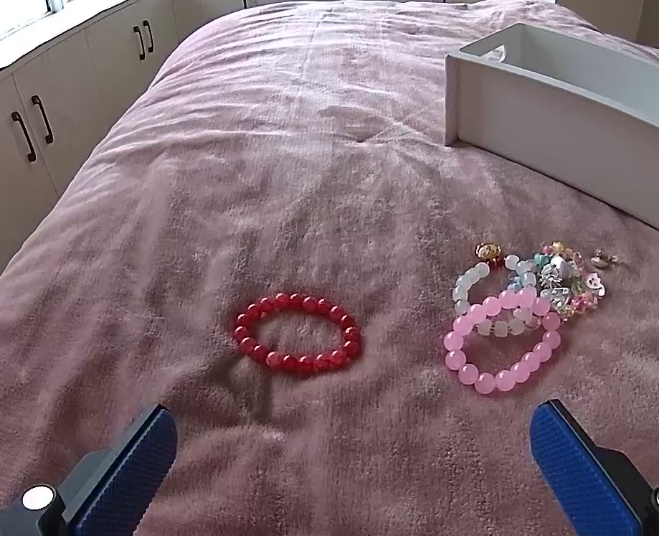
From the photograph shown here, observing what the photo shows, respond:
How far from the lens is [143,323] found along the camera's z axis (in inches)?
10.54

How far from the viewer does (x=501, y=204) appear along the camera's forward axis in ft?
1.114

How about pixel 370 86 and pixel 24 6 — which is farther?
pixel 24 6

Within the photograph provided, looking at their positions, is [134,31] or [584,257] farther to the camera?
[134,31]

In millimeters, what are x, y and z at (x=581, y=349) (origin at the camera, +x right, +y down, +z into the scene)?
(159, 50, 242)

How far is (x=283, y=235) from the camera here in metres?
0.320

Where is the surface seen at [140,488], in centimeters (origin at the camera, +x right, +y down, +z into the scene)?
(-4.4, 5.0, 8.5)

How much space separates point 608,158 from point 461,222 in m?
0.147

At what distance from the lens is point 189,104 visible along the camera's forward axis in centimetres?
48.7

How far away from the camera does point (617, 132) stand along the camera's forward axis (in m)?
0.288

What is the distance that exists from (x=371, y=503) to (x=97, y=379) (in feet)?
0.578

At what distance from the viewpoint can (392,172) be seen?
1.212 feet

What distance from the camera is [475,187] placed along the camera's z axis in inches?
14.19

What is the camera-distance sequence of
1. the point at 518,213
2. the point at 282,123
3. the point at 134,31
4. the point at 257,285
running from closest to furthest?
the point at 257,285 < the point at 518,213 < the point at 282,123 < the point at 134,31

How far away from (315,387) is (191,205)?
19.3 centimetres

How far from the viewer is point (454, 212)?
33.5cm

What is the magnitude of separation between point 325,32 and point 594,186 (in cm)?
50.2

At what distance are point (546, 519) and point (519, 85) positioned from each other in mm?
330

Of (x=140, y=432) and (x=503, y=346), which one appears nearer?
(x=140, y=432)

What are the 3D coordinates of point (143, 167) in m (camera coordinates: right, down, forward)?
(-0.183, -0.099, 0.400)

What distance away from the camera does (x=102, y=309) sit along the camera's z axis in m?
0.275

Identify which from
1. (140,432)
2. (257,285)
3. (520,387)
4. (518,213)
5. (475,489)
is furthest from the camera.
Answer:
(518,213)

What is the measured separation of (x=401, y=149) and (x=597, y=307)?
228 millimetres
